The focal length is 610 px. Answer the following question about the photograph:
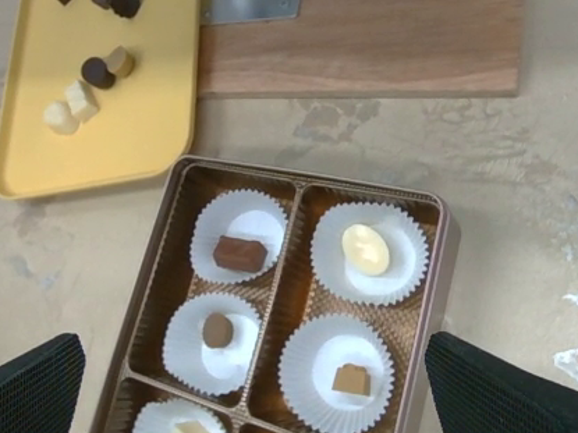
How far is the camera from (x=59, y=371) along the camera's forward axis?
12.6 centimetres

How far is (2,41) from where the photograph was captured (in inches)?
25.44

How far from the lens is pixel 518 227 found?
393mm

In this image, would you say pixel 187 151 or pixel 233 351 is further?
pixel 187 151

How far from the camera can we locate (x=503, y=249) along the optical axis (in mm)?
393

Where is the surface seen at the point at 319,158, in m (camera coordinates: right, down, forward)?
(0.022, -0.045, 0.460)

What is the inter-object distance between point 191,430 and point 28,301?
21.6 centimetres

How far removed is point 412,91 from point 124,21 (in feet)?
0.943

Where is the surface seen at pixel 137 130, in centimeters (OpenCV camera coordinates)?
(-13.2, -7.5, 51.4)

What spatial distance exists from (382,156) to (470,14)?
118 millimetres

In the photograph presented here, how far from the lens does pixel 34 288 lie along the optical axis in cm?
53.6

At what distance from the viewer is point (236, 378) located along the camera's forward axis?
420mm

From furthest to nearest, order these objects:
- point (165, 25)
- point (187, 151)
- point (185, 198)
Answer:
point (165, 25)
point (187, 151)
point (185, 198)

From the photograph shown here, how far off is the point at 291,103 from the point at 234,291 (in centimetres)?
15.5

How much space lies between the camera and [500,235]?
0.395 m

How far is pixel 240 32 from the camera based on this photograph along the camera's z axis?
50.4 centimetres

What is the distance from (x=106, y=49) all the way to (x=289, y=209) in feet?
0.845

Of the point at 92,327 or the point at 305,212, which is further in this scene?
the point at 92,327

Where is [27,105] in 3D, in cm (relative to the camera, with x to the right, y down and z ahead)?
(-25.8, -10.9, 57.8)

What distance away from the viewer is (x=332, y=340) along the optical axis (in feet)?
1.319

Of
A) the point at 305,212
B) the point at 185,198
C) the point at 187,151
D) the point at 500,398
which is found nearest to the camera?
the point at 500,398

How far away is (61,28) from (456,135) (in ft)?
1.322

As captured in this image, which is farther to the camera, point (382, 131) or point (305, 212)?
point (382, 131)
